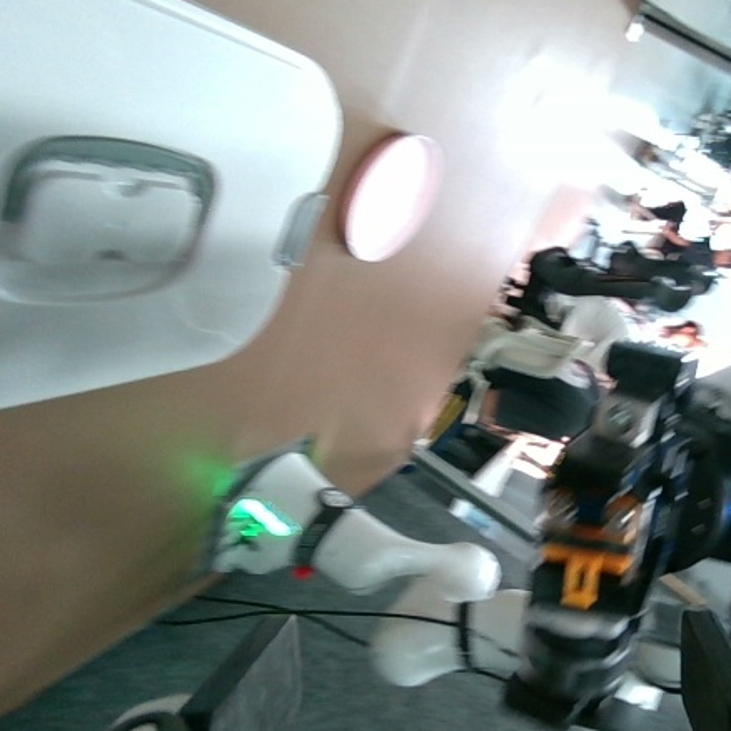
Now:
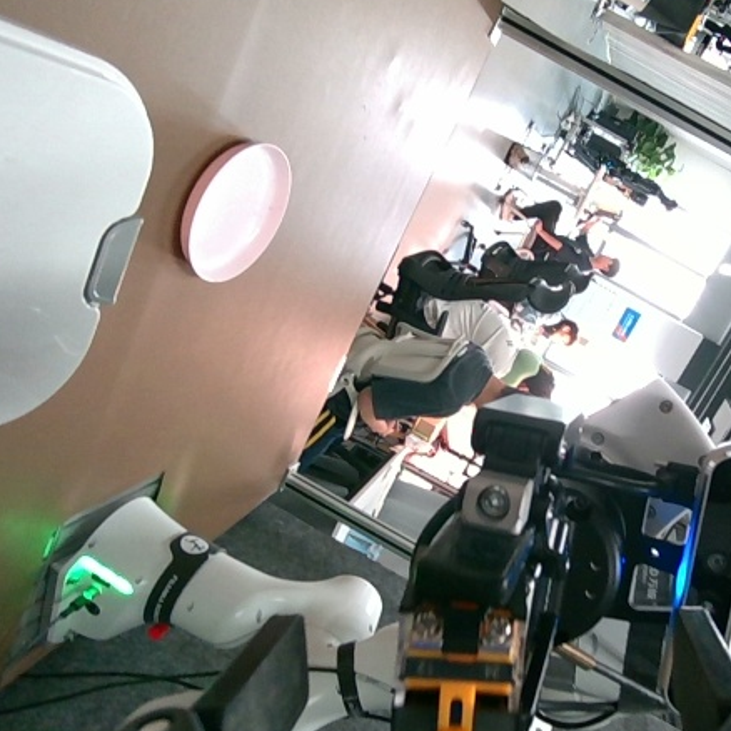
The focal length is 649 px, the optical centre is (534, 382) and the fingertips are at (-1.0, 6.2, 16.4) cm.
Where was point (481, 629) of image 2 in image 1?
[603, 515]
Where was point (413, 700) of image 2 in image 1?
[544, 568]
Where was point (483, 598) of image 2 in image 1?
[606, 488]
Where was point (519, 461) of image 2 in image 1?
[643, 387]
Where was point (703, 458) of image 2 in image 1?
out of view
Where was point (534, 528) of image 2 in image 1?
[654, 445]
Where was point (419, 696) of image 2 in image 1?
[550, 566]
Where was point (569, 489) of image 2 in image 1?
[686, 432]
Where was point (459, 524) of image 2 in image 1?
[590, 436]
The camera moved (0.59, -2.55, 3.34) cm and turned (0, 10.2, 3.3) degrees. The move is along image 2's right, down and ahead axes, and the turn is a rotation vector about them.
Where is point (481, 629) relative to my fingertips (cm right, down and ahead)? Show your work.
Match in image 1: (603, 515)
Lens distortion: small
With the camera's turn undone = (603, 515) rotated by (0, -10.2, -3.3) degrees = (495, 514)
Shift in y = 514 - 629 = -115 px
Pixels from centre = 514 - 382 = 132 px
Depth = (focal length * move down - pixels from centre * move ahead) / shift = (649 * (-2.55) - 132 * 3.34) / (-115) = (-1654.95 - 440.88) / (-115) = -2095.83 / (-115) = 18.2 cm
Right of the camera = (x - centre x) * depth / focal length = (481 - 534) * 18.2 / 649 = -1.5 cm
Down from the camera = (y - centre y) * depth / focal length = (629 - 382) * 18.2 / 649 = 6.9 cm
Offset = (right, down, depth) - fingertips = (-1.5, 6.9, 18.2) - (-1.0, 6.2, 16.4) = (-0.5, 0.7, 1.8) cm
Is that point where the fingertips would close? no
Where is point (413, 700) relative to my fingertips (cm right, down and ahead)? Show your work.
Match in image 1: (544, 568)
Lens distortion: small
With the camera's turn undone = (544, 568) rotated by (0, -10.2, -3.3) degrees = (439, 573)
Shift in y = 573 - 700 = -127 px
Pixels from centre = 573 - 382 = 191 px
Depth = (focal length * move down - pixels from centre * move ahead) / shift = (649 * (-2.55) - 191 * 3.34) / (-127) = (-1654.95 - 637.94) / (-127) = -2292.89 / (-127) = 18.1 cm
Right of the camera = (x - centre x) * depth / focal length = (413 - 534) * 18.1 / 649 = -3.4 cm
Down from the camera = (y - centre y) * depth / focal length = (700 - 382) * 18.1 / 649 = 8.9 cm
Offset = (right, down, depth) - fingertips = (-3.4, 8.9, 18.1) - (-1.0, 6.2, 16.4) = (-2.4, 2.7, 1.7) cm
Is that point where the fingertips would close? no
